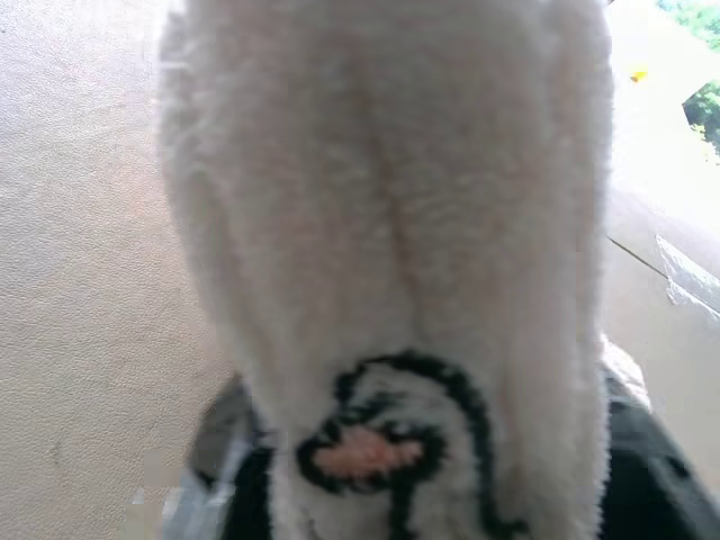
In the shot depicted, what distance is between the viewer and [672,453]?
58 millimetres

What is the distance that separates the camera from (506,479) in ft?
0.188

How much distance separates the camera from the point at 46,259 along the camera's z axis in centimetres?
9.2

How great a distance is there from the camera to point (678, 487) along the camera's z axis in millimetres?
56

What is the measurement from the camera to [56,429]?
78 millimetres

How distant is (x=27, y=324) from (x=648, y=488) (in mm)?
105

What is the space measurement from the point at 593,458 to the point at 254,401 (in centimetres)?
4.5

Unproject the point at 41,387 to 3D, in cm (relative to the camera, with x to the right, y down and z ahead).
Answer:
(-5.7, 2.1, 8.1)

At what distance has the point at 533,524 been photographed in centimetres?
5.8

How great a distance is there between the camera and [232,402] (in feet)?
0.212

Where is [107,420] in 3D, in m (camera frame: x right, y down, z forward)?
(-0.046, 0.027, 0.083)

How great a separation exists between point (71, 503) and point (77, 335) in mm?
30

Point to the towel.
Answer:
(381, 224)

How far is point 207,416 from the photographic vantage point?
0.065 m
